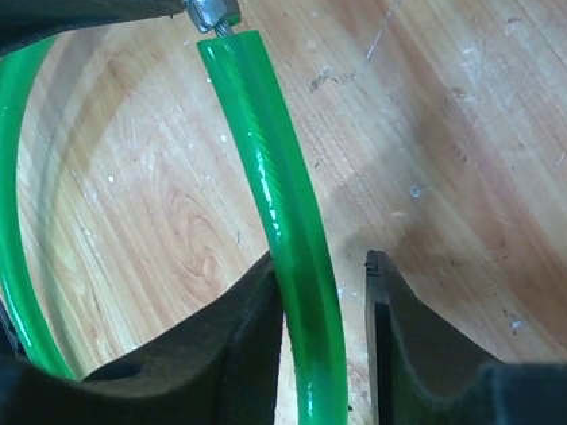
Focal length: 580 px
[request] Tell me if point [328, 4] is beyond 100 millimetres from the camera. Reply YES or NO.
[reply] YES
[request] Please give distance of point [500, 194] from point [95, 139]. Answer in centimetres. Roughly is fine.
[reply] roughly 16 centimetres
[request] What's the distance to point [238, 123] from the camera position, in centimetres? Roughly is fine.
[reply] roughly 12 centimetres
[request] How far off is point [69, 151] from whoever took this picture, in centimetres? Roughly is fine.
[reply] roughly 24 centimetres
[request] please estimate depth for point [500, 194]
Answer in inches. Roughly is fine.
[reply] roughly 5 inches
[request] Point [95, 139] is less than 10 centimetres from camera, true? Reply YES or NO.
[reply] NO
